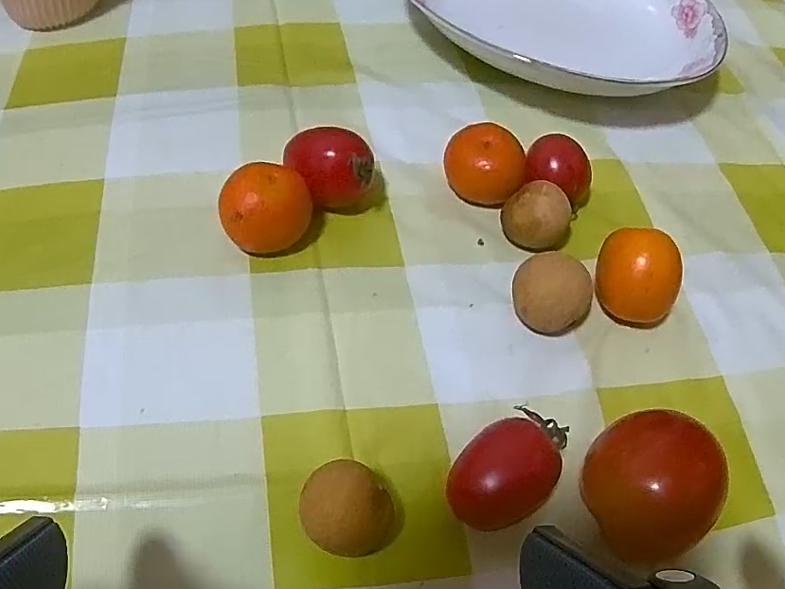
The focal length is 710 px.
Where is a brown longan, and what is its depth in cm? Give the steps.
Pixel: (346, 508)
Edge pixels: (305, 535), (390, 484)
Size in the image = sqrt((390 - 305)^2 + (535 - 484)^2) = 99 px
Actual size: about 2.5 cm
Distance from the camera = focal length * actual size / size in the image = 710 * 2.5 / 99 = 17.9 cm
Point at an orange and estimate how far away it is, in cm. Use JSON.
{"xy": [265, 207], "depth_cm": 23.0}
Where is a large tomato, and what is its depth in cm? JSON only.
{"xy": [653, 484], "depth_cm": 16.6}
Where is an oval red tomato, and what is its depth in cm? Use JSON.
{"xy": [502, 472], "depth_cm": 18.0}
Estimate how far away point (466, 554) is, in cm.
18.8
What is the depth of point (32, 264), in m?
0.242
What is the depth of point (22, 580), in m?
0.114
